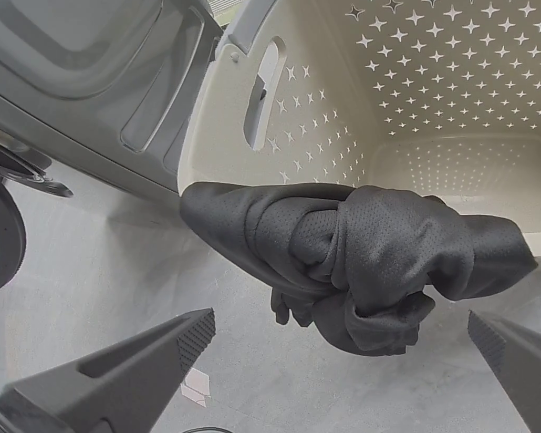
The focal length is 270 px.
### How far would I have to move to get from pixel column 539, row 137 to pixel column 528, row 212 in a straight line in centimeters?
12.9

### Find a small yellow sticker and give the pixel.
no small yellow sticker in this image

### Give the pixel coordinates of a dark garment.
column 365, row 251

### At what distance from the camera does pixel column 137, row 145 appear in centimeters?
38.1

